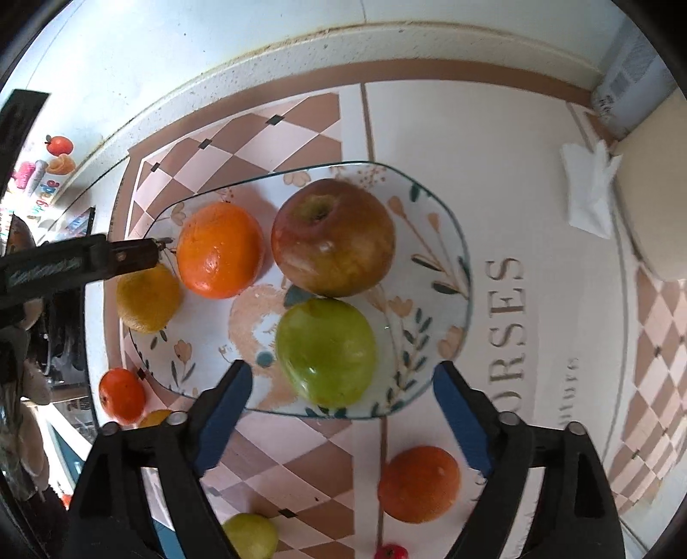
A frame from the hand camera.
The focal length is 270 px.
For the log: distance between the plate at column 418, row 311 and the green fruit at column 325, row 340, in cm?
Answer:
6.5 cm
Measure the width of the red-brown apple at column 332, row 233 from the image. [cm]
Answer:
Something like 6.3 cm.
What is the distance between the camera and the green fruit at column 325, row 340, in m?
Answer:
Approximately 0.123 m.
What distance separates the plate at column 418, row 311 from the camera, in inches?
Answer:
It's roughly 6.2 in from the lens.
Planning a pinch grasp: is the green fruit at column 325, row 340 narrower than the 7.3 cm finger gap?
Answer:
yep
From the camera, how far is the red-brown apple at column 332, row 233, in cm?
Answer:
Roughly 11.6 cm from the viewpoint.
